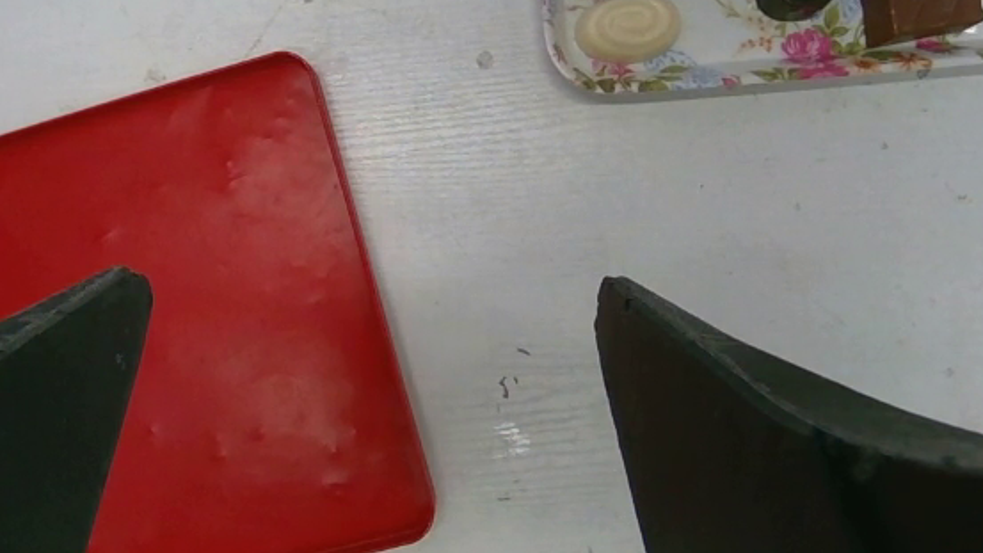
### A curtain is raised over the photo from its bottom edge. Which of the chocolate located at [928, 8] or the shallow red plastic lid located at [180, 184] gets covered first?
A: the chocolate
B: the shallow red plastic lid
B: the shallow red plastic lid

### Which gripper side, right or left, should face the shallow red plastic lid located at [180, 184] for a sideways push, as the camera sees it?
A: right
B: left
B: left

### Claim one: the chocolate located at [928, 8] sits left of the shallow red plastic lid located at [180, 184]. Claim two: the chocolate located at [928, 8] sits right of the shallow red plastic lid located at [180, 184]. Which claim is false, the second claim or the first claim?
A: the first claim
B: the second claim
A: the first claim

